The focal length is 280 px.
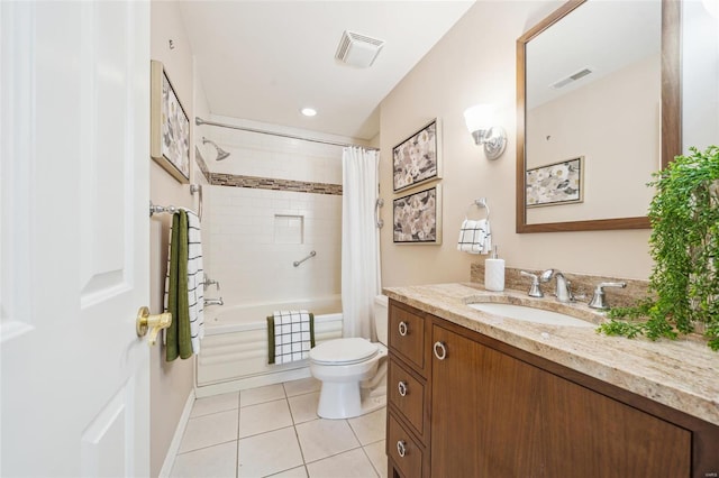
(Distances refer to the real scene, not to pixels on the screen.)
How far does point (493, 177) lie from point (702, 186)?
0.82 m

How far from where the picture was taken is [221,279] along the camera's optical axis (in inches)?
109

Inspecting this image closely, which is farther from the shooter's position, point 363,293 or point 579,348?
point 363,293

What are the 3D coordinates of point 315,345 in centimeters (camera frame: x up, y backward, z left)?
(-87, -226, 36)

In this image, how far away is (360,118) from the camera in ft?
8.96

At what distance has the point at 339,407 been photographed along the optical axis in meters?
1.75

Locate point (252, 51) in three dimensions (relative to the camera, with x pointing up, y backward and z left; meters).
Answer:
(1.23, -1.81, 0.70)

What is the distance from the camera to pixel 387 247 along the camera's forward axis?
2.44m

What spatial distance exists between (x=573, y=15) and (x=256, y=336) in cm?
251

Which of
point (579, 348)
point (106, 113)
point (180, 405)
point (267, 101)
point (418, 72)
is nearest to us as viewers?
point (106, 113)

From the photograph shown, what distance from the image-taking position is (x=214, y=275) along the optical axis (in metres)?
2.73

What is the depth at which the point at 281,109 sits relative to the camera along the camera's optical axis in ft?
8.41

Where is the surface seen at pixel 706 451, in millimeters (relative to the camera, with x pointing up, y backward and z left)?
(-316, -410, -514)

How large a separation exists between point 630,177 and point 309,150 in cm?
276

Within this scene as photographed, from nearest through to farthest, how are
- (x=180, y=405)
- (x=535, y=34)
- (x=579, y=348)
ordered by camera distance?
(x=579, y=348) → (x=535, y=34) → (x=180, y=405)

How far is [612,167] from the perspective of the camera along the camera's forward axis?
3.09 ft

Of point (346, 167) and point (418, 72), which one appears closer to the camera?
point (418, 72)

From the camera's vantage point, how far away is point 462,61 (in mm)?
1569

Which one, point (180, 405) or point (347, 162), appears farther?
point (347, 162)

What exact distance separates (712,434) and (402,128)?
2.10m

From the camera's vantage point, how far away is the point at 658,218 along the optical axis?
628 millimetres

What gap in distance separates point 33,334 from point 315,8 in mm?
1795

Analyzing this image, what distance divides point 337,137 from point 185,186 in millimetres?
1853
